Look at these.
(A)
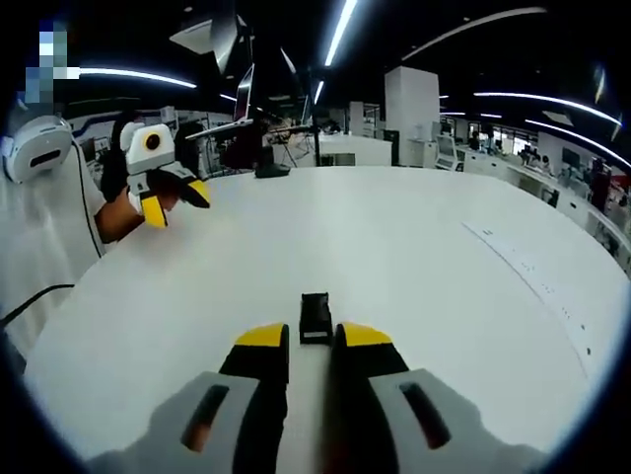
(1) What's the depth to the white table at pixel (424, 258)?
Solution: 0.191 meters.
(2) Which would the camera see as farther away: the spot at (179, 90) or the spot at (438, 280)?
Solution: The spot at (179, 90).
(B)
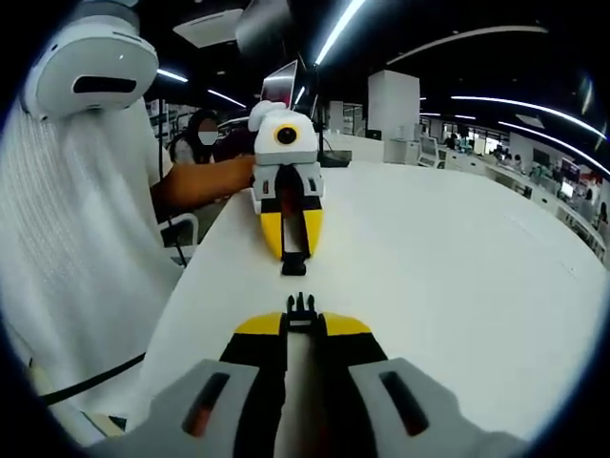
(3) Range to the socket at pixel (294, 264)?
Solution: 0.175 meters.
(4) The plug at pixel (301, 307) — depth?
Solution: 0.136 meters.
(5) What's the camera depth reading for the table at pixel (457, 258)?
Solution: 0.180 meters.
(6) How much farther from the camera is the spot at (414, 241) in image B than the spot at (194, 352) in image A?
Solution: 0.104 meters.
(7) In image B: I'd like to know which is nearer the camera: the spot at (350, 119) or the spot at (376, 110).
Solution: The spot at (376, 110).
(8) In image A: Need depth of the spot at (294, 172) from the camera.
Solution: 0.586 meters.
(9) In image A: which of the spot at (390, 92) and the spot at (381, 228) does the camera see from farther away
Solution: The spot at (390, 92).
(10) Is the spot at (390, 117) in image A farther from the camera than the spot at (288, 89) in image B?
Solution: Yes.
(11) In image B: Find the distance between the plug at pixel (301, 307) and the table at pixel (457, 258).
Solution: 0.184 meters.
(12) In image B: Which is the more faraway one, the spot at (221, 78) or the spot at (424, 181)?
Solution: The spot at (221, 78).
